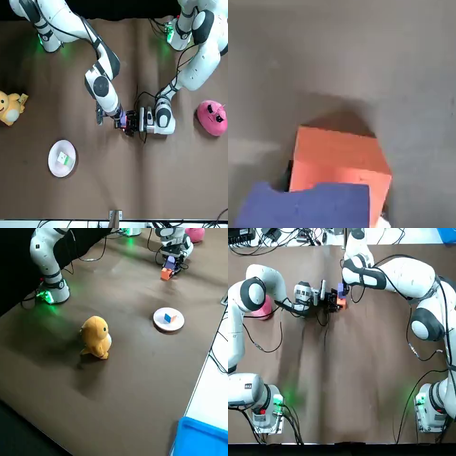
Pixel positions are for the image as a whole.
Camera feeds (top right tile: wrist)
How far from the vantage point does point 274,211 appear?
147mm

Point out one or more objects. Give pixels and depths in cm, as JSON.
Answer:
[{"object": "orange block", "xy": [337, 160], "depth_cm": 20.2}]

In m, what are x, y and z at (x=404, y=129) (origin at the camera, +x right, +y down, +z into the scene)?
(0.046, 0.012, 0.264)

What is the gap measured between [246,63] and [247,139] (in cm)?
5.7

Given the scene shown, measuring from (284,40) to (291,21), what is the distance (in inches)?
0.54

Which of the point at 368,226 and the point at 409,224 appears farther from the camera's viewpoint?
the point at 409,224

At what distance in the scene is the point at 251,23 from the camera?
236mm

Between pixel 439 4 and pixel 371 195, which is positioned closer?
pixel 371 195

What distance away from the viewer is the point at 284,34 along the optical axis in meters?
0.239

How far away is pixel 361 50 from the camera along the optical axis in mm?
245

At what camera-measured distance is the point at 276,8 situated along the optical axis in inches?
9.21

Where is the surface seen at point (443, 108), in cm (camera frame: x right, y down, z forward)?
(7.4, -0.4, 26.0)

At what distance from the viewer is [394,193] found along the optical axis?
280 millimetres

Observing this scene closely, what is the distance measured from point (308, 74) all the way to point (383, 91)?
0.056 meters

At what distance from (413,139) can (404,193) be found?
0.046m

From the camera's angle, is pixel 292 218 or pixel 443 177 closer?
pixel 292 218

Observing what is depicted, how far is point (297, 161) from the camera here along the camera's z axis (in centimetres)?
19.3

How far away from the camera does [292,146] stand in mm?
264
